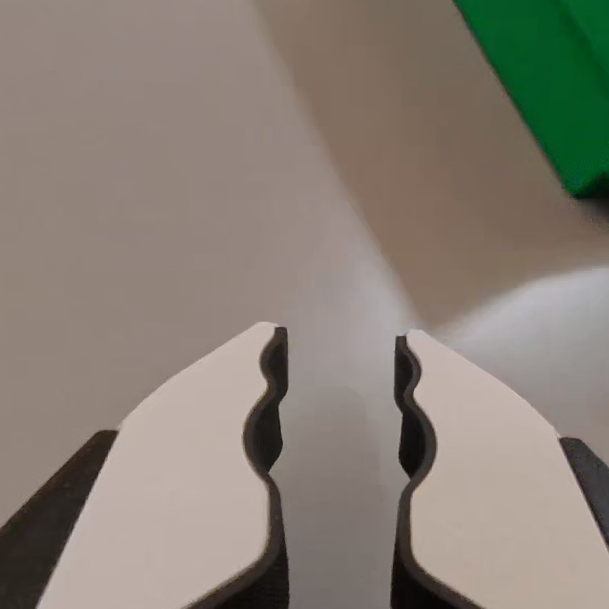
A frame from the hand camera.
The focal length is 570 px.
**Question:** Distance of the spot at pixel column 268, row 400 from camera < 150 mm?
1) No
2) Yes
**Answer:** 2) Yes

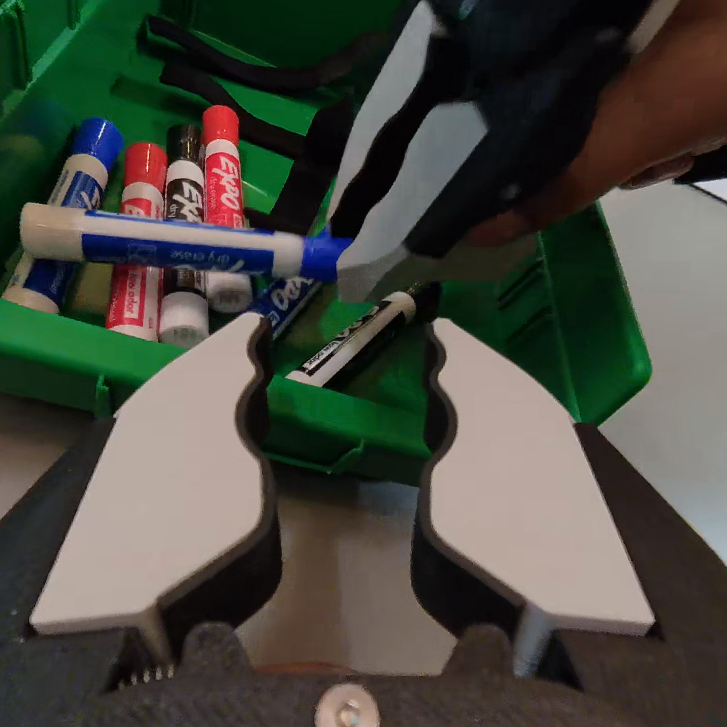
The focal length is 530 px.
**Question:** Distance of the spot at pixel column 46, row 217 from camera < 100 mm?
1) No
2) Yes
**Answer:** 1) No

